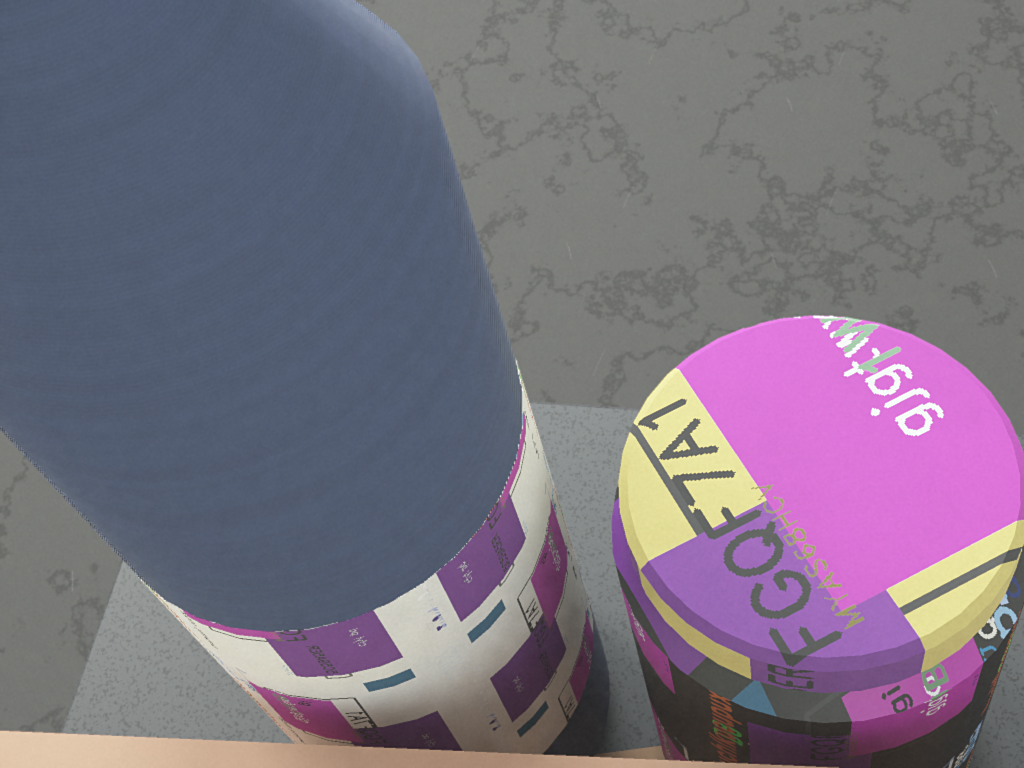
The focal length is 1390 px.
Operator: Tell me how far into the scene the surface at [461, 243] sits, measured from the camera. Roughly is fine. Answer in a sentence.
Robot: The distance from the camera to the surface at [461, 243] is 9 inches.
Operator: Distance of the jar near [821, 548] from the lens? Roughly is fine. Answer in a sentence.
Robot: From where the picture was taken, the jar near [821, 548] is about 10 inches away.
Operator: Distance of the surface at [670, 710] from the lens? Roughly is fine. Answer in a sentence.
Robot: Along the camera's viewing axis, the surface at [670, 710] is 12 inches out.
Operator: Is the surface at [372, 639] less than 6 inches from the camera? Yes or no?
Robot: no
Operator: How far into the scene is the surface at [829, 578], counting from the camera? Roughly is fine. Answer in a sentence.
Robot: From where the picture was taken, the surface at [829, 578] is about 10 inches away.
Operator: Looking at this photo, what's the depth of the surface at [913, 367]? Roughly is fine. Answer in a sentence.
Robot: The depth of the surface at [913, 367] is 11 inches.
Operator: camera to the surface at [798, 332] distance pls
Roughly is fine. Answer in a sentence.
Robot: By my estimate, the surface at [798, 332] is 11 inches from the camera.
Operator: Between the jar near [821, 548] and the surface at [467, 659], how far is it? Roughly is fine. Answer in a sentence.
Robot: From the surface at [467, 659] to the jar near [821, 548] it is 3 inches.
